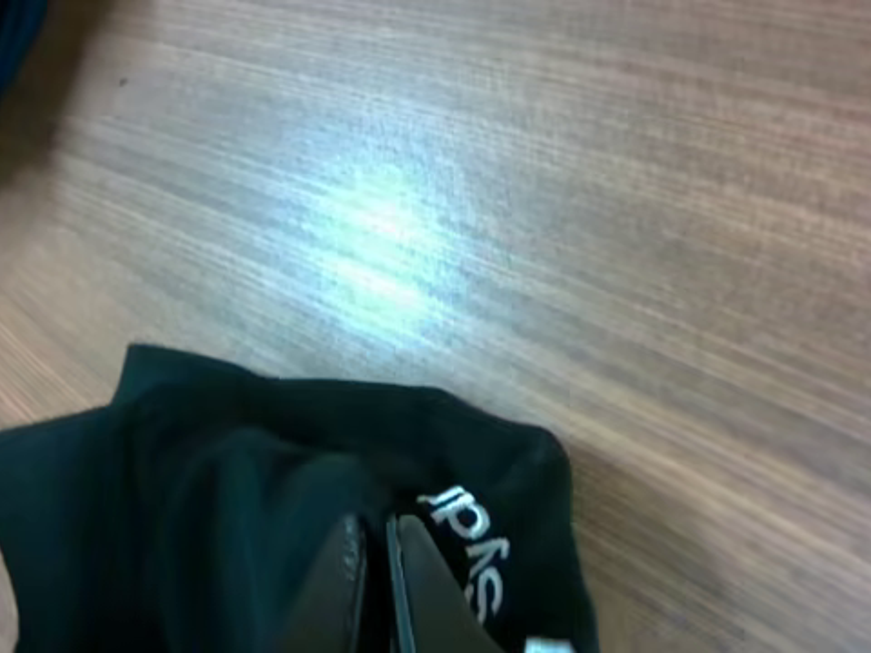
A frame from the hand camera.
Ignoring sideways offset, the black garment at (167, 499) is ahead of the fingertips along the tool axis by 8.7 cm.
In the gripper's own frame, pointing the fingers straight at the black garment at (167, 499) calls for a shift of 7.7 cm to the left and 6.8 cm down.
